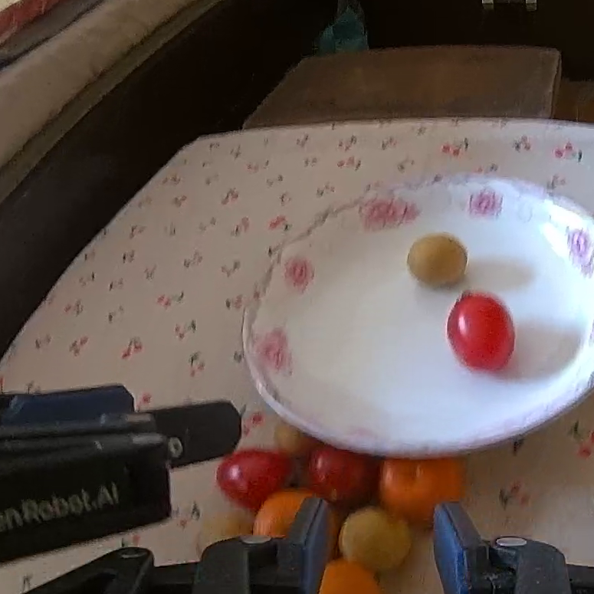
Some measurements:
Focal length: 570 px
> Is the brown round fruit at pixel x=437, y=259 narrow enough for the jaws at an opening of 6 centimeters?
Yes
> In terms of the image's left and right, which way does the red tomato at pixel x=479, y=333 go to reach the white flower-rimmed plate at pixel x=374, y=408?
Left
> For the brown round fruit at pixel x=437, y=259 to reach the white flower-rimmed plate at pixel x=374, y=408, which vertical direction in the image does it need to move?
Down
